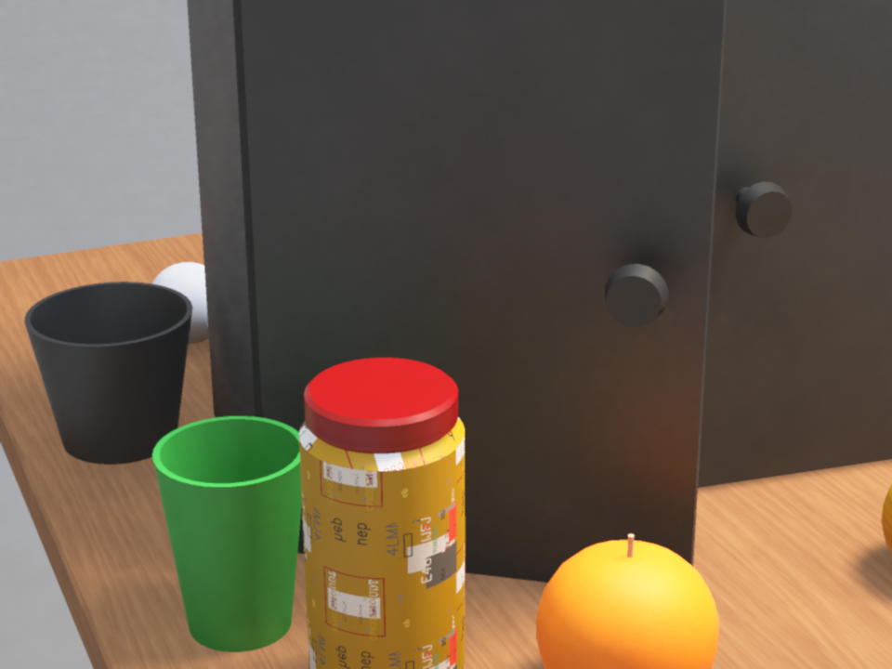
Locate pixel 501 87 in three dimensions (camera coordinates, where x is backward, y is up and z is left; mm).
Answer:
(-761, 107, -24)

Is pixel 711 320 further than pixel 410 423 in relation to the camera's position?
Yes

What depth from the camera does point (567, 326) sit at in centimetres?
79.8

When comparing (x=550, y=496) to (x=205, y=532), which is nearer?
(x=205, y=532)

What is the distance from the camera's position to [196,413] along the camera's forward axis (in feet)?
3.38

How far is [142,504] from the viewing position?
0.93m

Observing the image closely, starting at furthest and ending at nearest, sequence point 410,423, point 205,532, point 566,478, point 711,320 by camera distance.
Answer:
point 711,320 > point 566,478 > point 205,532 > point 410,423

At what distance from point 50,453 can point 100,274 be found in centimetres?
27.1

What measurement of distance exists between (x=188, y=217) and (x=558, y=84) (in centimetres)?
265.1

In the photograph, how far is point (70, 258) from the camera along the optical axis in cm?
126.2

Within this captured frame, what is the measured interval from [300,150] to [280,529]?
6.68 inches

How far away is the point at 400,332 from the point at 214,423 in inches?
3.80

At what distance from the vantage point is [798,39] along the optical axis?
33.62 inches

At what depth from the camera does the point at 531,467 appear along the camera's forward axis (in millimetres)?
831

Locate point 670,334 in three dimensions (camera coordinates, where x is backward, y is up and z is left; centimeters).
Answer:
(-78.8, 0.0, -10.0)

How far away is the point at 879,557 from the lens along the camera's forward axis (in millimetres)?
879

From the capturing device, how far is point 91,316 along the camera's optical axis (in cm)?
101.1
